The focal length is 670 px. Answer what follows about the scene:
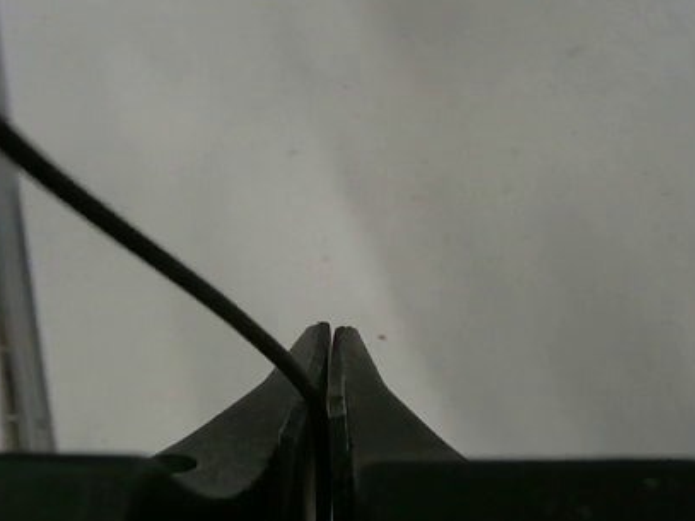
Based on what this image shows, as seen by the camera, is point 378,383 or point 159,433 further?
point 159,433

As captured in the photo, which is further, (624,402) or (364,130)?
(364,130)

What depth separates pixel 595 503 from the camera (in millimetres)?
33

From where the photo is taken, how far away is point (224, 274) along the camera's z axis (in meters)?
0.366

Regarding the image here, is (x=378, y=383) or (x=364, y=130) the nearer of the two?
(x=378, y=383)

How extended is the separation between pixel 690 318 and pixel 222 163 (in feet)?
0.840

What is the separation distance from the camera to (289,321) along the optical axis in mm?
338

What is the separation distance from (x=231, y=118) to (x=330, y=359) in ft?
0.970

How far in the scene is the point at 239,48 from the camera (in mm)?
405

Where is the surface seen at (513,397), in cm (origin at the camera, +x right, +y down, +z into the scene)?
(6.9, 5.7, 27.5)

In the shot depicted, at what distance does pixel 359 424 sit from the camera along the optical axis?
90 millimetres

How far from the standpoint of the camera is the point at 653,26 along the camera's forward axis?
0.287 metres

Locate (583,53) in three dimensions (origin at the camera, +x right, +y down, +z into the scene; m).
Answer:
(0.106, -0.093, 0.299)

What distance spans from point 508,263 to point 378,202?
7.4 centimetres

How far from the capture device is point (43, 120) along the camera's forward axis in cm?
48.2

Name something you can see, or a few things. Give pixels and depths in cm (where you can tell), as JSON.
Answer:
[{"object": "metal rail", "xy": [5, 345], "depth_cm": 44.2}, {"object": "thin black cord", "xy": [122, 229]}]

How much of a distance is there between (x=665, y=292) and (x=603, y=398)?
48 millimetres

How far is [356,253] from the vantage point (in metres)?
0.330
